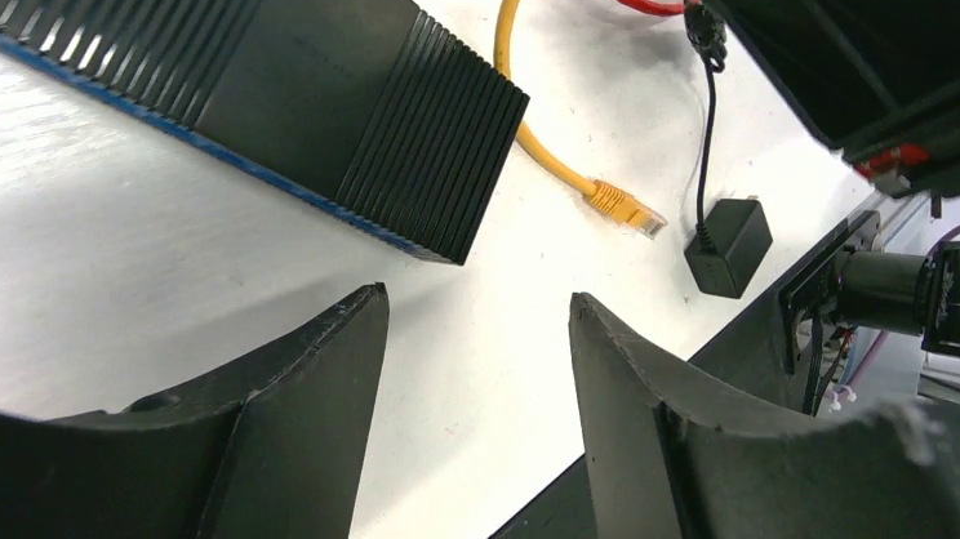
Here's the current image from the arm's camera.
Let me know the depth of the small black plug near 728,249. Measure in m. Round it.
0.31 meters
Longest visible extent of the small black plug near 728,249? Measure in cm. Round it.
6 centimeters
